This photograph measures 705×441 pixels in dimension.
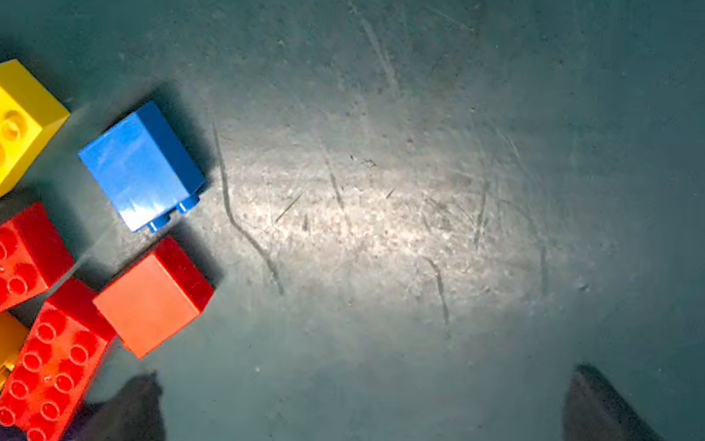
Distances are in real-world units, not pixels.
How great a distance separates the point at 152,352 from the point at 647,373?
0.21 meters

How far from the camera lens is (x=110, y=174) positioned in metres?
0.24

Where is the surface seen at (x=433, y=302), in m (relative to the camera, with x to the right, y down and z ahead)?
(0.033, 0.029, 0.256)

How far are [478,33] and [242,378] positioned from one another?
6.91 inches

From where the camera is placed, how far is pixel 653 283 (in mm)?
242

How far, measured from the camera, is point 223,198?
0.25 metres

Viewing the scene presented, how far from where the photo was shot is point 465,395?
27.2cm

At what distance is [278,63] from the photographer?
0.23 m

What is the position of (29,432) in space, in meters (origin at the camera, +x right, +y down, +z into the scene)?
(-0.144, 0.084, 0.282)

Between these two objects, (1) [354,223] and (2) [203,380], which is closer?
(1) [354,223]

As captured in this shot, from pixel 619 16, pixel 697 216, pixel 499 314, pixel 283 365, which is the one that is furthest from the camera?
pixel 283 365

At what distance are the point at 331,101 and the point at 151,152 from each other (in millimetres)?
74

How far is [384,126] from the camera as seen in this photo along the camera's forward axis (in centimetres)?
23.0

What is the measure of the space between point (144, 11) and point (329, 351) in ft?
0.51

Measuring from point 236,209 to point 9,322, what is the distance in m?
0.12

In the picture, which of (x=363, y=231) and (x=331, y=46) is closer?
(x=331, y=46)

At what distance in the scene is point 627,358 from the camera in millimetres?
255

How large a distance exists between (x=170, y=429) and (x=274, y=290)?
0.09 m

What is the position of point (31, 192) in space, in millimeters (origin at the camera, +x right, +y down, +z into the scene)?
(-142, -13, 261)

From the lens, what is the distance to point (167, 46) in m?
0.23

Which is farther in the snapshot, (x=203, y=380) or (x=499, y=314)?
(x=203, y=380)

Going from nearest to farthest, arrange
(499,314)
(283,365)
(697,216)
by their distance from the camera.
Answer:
(697,216) → (499,314) → (283,365)

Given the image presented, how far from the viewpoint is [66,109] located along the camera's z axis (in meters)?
0.24
